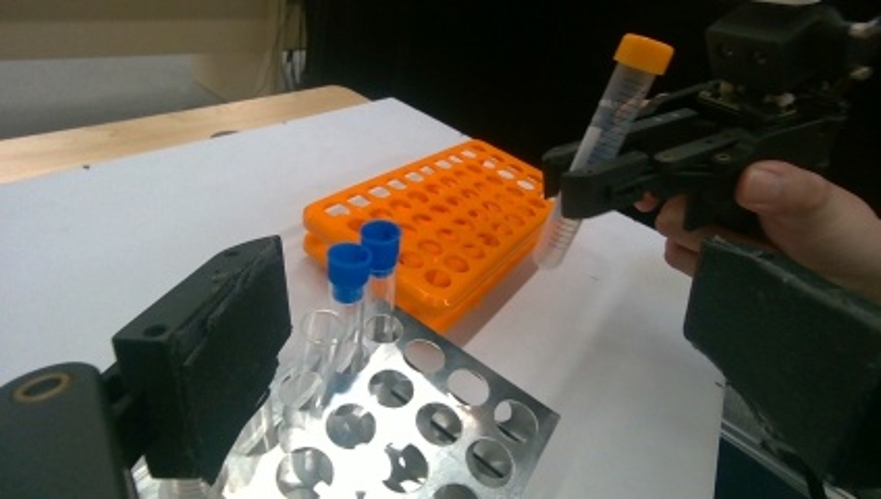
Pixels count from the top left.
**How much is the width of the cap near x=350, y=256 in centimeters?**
1.4

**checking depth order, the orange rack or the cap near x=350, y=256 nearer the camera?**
cap

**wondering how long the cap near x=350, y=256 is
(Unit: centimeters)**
2.2

